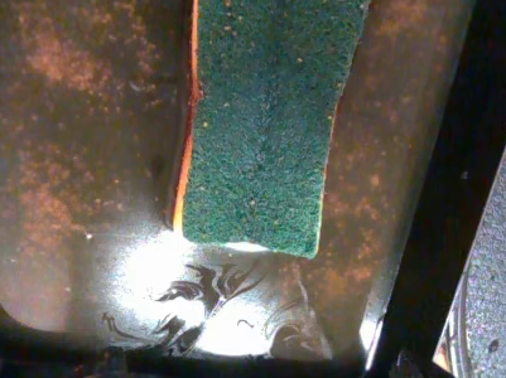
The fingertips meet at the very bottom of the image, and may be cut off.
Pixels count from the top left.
Q: fingertip offset to the sponge at (273, 43) in gripper frame (centimetres)?
Answer: To bring the fingertips to the sponge at (273, 43), the gripper must move 0.4 cm right, 6.7 cm up and 6.1 cm forward.
